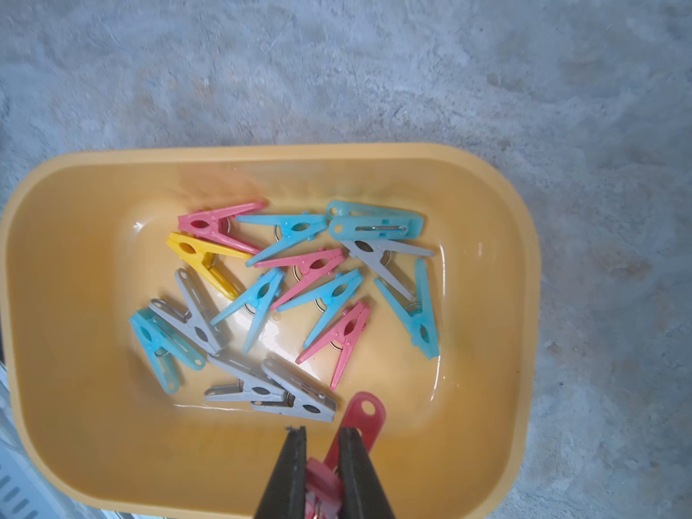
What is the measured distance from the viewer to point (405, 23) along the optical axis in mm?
185

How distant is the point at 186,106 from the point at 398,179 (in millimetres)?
150

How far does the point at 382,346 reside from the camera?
0.19m

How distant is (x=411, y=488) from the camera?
15.8 cm

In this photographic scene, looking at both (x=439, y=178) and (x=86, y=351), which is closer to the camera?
(x=439, y=178)

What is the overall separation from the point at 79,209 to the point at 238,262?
90 millimetres

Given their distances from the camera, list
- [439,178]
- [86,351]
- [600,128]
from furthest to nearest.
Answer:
[600,128]
[86,351]
[439,178]

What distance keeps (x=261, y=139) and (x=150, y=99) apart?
0.08 m

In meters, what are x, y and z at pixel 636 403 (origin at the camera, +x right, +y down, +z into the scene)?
(0.178, 0.083, 0.190)

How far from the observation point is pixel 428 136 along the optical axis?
0.19 m

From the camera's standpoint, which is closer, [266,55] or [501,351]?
[501,351]

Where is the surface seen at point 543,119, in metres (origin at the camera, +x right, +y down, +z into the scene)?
(0.116, -0.077, 0.186)

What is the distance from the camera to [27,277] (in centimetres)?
13.6

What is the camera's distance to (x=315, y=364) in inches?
7.55

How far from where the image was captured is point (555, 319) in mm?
191

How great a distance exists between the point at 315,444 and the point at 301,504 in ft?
0.45

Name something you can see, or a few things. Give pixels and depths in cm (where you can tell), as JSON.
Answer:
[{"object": "red clothespin", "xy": [363, 416]}, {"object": "yellow storage box", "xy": [233, 155]}, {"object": "single yellow clothespin", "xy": [199, 261], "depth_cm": 17.8}]

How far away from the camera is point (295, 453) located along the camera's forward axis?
0.253 feet
